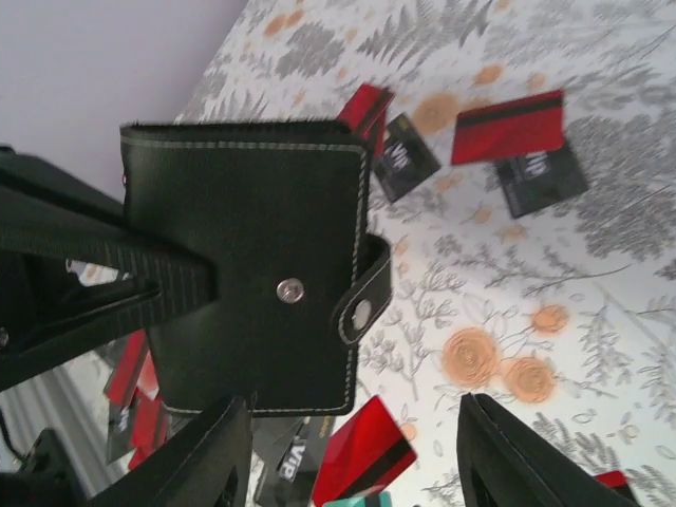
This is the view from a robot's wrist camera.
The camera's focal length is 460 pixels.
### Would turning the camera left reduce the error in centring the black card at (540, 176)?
no

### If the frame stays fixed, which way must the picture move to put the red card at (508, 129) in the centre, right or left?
left

